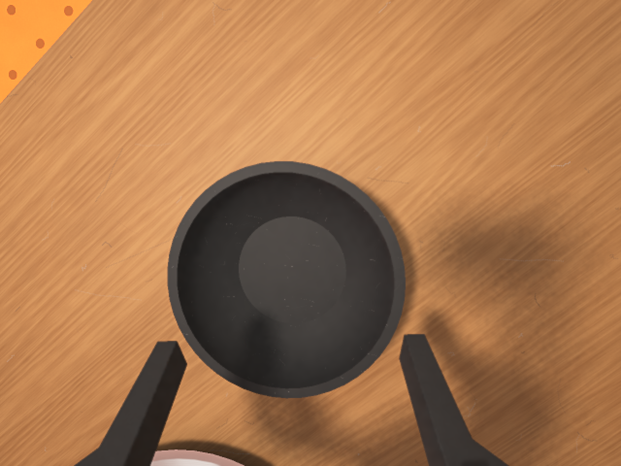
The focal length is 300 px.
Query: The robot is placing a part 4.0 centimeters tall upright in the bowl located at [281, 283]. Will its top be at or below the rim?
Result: Nope.
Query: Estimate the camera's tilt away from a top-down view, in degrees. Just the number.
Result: 7
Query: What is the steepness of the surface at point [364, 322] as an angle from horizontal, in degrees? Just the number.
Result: 53
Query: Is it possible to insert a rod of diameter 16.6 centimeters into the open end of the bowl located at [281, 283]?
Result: Nope.
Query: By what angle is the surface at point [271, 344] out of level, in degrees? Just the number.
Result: 41
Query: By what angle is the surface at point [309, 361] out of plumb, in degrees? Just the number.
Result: 36
